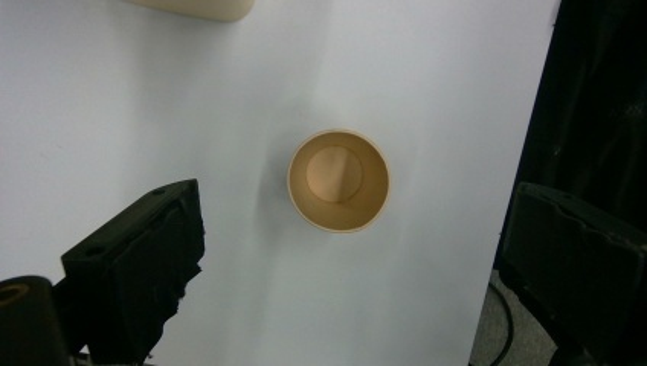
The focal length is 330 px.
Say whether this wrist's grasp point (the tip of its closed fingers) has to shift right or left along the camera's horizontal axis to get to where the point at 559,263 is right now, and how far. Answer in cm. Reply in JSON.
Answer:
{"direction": "right", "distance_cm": 4.4}

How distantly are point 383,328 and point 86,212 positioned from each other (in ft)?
1.032

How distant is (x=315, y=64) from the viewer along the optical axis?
12.06 inches

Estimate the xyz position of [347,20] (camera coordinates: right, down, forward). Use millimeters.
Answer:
(21, -149, 302)

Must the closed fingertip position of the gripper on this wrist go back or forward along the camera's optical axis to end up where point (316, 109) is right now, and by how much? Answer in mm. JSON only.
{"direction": "forward", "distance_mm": 197}

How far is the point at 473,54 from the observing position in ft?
1.009

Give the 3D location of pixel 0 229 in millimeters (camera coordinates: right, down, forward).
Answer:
(-310, 44, 316)

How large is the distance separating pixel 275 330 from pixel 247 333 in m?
0.028

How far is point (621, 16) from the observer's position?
30.7 cm

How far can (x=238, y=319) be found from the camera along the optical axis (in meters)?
0.332

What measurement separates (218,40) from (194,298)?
0.249m

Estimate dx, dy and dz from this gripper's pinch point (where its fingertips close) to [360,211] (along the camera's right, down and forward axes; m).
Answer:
(0.021, 0.016, 0.162)

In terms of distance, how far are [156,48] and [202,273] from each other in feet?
0.713

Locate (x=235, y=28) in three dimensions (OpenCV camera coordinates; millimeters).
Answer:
(-80, -142, 301)

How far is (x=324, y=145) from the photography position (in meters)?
0.300

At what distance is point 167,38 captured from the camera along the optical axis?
0.301 meters

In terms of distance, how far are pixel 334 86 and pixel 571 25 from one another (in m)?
0.229

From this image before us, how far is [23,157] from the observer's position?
0.310m

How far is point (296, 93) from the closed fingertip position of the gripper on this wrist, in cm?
21.8

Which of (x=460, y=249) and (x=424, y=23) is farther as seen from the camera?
(x=460, y=249)

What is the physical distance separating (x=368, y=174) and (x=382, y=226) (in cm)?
5.9

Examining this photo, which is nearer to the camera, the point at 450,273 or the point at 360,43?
the point at 360,43

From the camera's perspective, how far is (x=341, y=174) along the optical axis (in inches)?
12.41

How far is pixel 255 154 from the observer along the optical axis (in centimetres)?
31.4
